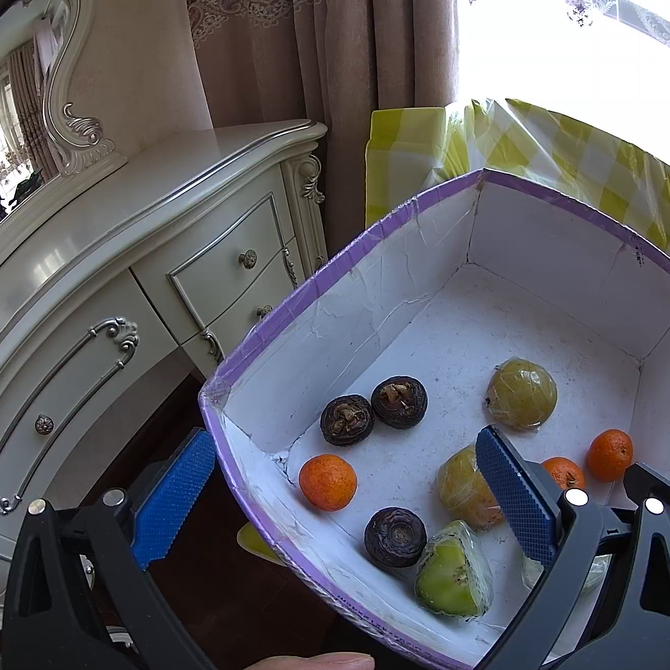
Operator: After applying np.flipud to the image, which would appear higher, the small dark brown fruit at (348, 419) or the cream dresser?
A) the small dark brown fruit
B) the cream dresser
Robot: A
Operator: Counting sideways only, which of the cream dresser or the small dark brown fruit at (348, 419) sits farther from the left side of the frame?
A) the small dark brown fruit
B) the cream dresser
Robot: A
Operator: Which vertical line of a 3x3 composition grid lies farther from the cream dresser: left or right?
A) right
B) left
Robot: A
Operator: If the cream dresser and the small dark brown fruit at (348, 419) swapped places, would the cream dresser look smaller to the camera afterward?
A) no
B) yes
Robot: A
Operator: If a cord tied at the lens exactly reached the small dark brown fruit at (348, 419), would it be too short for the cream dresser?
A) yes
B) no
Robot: A
